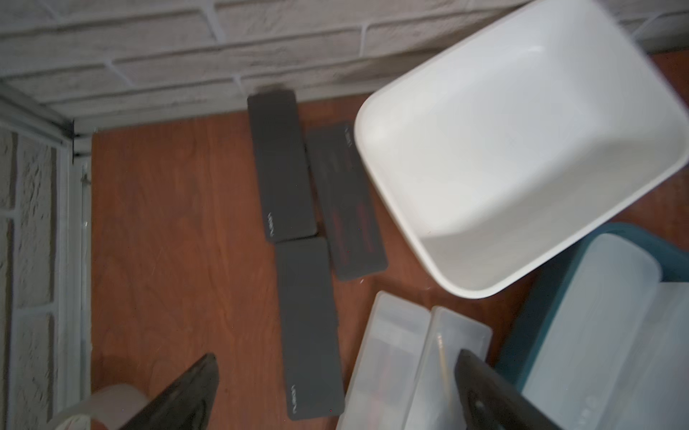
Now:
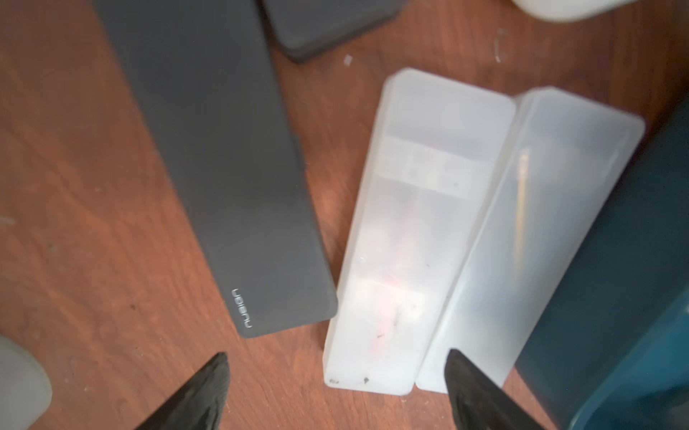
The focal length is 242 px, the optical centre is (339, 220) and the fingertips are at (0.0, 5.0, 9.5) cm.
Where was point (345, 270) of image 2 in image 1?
[350, 386]
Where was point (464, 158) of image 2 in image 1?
[411, 332]
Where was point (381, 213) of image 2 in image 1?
[371, 356]
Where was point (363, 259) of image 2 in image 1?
[360, 381]
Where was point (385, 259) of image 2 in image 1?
[373, 383]
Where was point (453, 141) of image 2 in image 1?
[405, 324]
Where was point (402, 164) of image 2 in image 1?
[383, 332]
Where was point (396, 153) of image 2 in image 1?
[380, 326]
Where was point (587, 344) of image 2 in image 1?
out of view
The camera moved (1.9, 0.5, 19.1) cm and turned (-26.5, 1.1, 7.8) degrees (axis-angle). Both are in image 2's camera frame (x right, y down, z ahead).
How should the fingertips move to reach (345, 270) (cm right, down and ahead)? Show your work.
Same point in image 1: (350, 386)
Lens distortion: small, but non-square pixels can throw off triangulation
Depth by eye: about 16.6 cm
Right of the camera: about 0.4 cm
Down from the camera: about 3.2 cm
From the fingertips = (right, down, depth) - fingertips = (0.4, 3.2, 16.6) - (0.0, 5.0, 9.5) = (0.4, -1.8, 7.1) cm
If I closed now, would that point be between the fingertips? no
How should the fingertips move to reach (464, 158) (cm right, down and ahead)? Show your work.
Same point in image 1: (411, 332)
Lens distortion: small
Without the rotation = (411, 332) rotated by (26.5, -1.1, -7.8) degrees = (406, 204)
Shift in x = 406 - 464 = -58 px
Pixels from centre = 406 - 339 = 67 px
Depth = (focal length * move right - pixels from centre * move ahead) / shift = (242 * 1.9 - 67 * 19.1) / (-58) = (459.8 - 1279.7) / (-58) = -819.9 / (-58) = 14.1 cm
Right of the camera: about 7.3 cm
Down from the camera: about -3.4 cm
From the fingertips = (right, down, depth) - fingertips = (7.3, -3.4, 14.1) - (0.0, 5.0, 9.5) = (7.3, -8.4, 4.6) cm
If I closed now, would that point be between the fingertips? no
